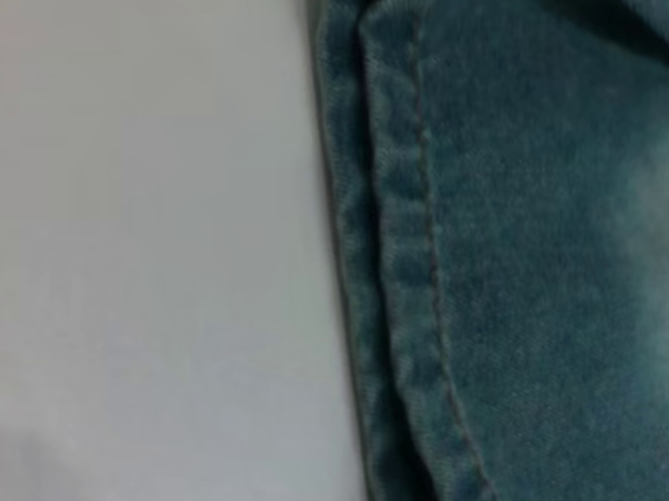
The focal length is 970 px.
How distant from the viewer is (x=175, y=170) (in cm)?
16.9

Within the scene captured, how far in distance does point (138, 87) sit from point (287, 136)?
0.033 m

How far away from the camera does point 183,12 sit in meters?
0.175

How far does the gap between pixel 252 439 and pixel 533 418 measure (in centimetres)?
7.8

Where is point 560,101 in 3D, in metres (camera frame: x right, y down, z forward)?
(0.056, -0.037, 0.245)

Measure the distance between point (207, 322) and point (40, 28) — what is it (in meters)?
0.055

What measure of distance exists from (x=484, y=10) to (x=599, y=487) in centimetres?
11.7

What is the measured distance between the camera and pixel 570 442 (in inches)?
9.08

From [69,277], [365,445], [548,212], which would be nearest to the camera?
[69,277]

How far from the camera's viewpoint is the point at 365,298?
194 mm

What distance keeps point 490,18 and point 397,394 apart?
0.092 metres

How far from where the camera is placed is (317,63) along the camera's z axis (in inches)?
7.65

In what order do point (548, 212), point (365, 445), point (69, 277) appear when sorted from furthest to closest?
point (548, 212)
point (365, 445)
point (69, 277)

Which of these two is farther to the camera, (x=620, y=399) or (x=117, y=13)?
(x=620, y=399)

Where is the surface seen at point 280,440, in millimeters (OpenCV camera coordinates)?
(-10, 35, 177)

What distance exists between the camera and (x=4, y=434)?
14.3 cm

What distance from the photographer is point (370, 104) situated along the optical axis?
196 millimetres

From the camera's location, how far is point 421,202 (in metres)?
0.204

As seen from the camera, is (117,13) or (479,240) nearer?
(117,13)

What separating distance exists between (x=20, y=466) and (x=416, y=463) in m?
0.082

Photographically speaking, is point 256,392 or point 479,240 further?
point 479,240

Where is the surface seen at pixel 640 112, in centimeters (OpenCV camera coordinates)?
(8.3, -3.7, 27.0)

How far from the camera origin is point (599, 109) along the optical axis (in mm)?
256
